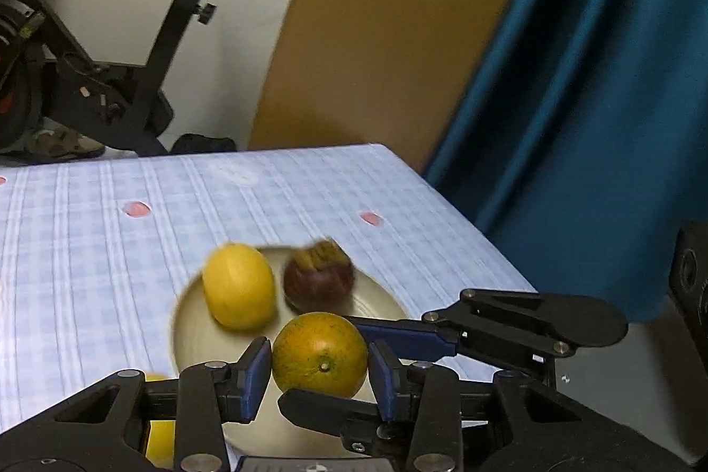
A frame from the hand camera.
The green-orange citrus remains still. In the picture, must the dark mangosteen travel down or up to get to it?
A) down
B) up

A)

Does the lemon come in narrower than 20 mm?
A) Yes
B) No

B)

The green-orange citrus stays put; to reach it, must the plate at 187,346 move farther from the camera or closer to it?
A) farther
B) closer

B)

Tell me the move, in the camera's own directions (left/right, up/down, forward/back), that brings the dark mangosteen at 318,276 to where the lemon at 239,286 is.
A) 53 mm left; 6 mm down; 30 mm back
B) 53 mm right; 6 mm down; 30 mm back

A)

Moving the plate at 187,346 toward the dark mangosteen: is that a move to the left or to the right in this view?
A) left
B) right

B)

